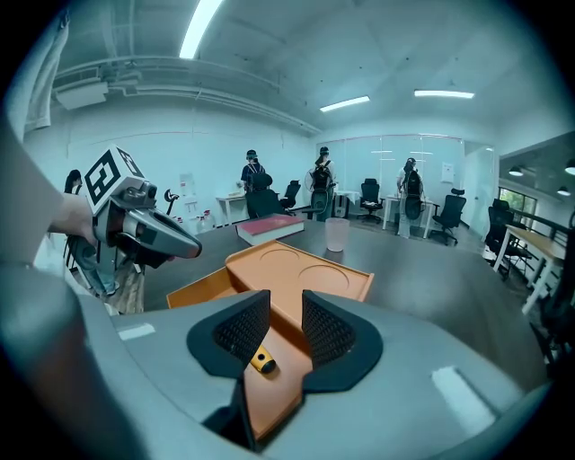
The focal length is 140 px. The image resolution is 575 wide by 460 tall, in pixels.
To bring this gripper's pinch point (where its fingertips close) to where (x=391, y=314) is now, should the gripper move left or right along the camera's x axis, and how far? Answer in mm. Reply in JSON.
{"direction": "right", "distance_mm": 64}

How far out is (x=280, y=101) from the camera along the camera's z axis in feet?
9.525

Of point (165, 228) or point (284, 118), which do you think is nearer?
point (165, 228)

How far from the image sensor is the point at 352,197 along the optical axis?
131.27 inches

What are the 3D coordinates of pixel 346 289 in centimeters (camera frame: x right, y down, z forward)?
(8.3, 9.1, 17.4)

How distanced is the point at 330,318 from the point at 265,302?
5.0cm

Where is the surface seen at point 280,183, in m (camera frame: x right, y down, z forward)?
(-0.222, -1.269, 3.996)

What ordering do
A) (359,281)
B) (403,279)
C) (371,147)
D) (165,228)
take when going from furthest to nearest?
(371,147) → (403,279) → (359,281) → (165,228)

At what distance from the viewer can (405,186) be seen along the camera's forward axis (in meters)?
1.798

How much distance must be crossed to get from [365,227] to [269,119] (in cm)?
383.8

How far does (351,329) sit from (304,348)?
135 mm

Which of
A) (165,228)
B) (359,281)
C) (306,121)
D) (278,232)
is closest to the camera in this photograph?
(165,228)

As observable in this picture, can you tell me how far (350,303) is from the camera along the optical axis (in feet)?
0.253

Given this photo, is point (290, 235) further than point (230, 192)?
No

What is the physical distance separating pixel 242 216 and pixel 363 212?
337.2cm

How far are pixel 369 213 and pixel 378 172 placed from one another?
1.139 meters

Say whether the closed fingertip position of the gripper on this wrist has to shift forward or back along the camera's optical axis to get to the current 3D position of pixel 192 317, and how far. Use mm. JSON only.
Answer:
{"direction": "back", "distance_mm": 57}

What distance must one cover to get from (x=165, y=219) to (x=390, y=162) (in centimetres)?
424.9

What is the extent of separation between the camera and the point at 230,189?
314.0 cm

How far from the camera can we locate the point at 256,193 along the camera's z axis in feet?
4.686

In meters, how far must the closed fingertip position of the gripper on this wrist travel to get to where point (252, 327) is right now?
0.037

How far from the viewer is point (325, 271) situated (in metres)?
0.220

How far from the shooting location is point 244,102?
95.97 inches

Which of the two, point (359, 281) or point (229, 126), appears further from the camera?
point (229, 126)

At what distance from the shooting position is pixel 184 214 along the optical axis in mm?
2597

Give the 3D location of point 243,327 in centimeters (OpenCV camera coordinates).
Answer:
(-2.6, 5.9, 6.6)

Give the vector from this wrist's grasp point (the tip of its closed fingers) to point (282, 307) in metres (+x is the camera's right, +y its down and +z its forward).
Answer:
(0.000, 0.049, 0.047)
